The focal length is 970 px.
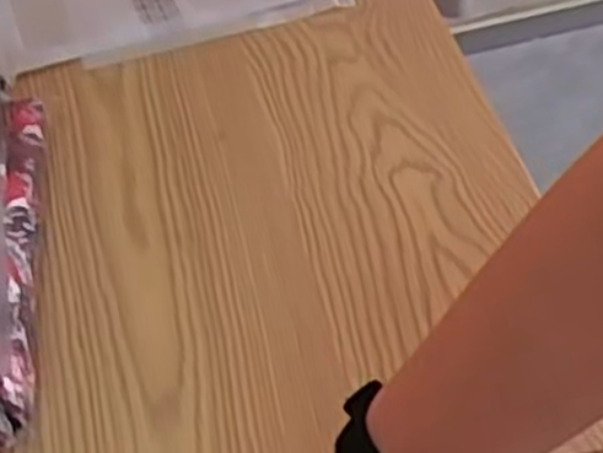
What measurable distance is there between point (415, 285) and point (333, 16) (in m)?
0.301

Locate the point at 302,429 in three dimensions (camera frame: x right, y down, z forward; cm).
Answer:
(0.1, 11.4, 54.7)

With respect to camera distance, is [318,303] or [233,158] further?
[233,158]

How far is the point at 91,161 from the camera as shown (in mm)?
698

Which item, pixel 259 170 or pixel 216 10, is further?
pixel 216 10

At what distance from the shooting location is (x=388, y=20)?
2.625 feet

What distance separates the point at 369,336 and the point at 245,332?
7.5cm

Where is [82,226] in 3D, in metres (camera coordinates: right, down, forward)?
(-0.148, 0.000, 0.657)

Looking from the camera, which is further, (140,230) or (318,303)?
(140,230)

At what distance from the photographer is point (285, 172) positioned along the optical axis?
2.260 ft

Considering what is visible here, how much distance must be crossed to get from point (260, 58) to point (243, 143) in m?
0.106

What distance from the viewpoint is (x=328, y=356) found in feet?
1.886

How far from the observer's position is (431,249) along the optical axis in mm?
623

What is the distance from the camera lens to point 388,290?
1.975ft

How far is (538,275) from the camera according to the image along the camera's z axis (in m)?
0.366

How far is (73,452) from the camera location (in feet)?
1.794

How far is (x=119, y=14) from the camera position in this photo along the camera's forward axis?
824mm

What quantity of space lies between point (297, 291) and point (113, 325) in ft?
0.382

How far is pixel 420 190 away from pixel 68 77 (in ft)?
0.982

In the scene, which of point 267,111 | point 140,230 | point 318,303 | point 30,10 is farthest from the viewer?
point 30,10

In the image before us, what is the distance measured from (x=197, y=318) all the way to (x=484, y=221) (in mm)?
201

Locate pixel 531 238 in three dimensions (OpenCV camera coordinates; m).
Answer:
(0.088, 0.005, 0.369)

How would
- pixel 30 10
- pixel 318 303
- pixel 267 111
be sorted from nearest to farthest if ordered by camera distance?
pixel 318 303
pixel 267 111
pixel 30 10
